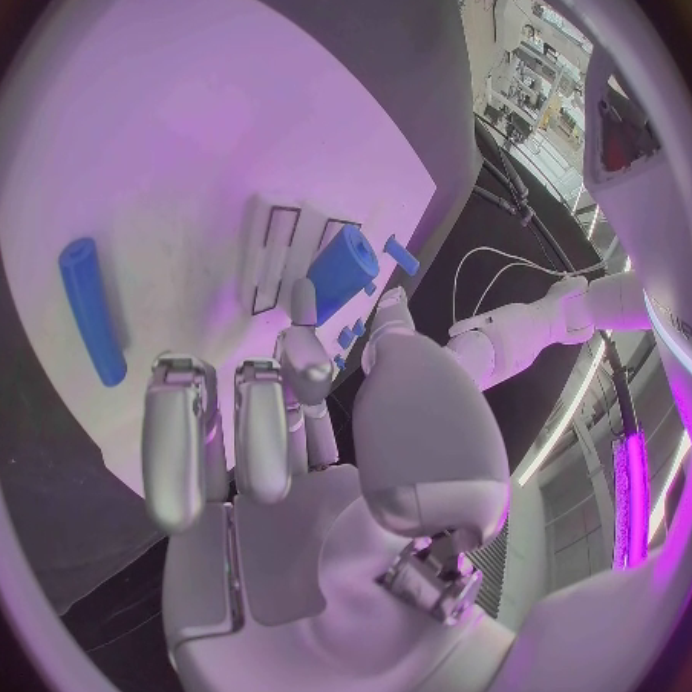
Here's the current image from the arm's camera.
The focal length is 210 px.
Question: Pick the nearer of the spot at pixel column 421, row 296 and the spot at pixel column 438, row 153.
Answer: spot at pixel column 438, row 153

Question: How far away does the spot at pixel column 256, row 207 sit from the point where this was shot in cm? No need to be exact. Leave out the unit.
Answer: 9

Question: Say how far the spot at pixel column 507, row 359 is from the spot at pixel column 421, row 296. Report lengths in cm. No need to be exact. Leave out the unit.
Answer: 48

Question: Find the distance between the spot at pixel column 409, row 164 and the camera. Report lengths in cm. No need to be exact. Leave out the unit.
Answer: 17

